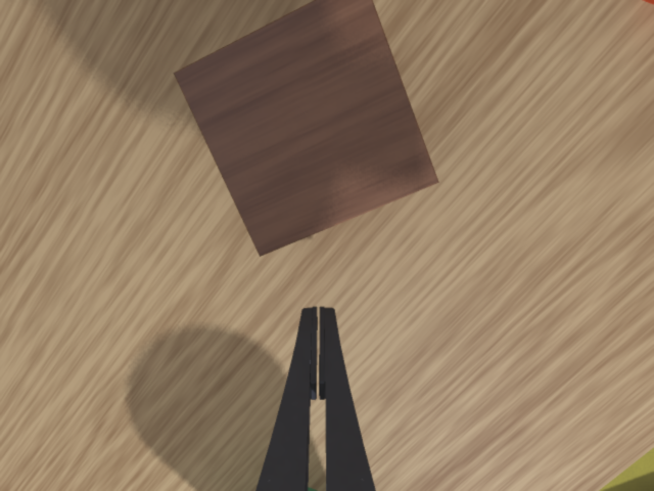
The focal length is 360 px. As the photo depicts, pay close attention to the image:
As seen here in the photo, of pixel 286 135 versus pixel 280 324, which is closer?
pixel 286 135

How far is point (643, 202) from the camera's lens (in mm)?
139

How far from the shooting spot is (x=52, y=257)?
0.16 meters

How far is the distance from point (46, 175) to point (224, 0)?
4.07 inches

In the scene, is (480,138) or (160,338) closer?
(480,138)

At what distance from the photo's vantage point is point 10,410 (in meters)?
0.18

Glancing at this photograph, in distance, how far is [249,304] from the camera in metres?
0.16

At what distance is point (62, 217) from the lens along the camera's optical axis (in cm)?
15.6

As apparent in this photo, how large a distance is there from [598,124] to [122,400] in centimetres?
23.7

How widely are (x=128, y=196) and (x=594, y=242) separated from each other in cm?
19.2

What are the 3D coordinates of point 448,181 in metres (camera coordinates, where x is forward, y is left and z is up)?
(0.142, -0.048, 0.025)

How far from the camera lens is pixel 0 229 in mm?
159

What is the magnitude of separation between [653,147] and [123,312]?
8.96 inches

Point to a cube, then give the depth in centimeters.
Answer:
[309, 122], 9.1 centimeters

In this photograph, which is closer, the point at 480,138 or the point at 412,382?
the point at 480,138

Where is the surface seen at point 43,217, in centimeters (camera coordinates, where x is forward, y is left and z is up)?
(15.7, 12.4, 1.2)

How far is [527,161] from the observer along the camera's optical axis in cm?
13.8

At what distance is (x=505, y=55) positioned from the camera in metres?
0.13
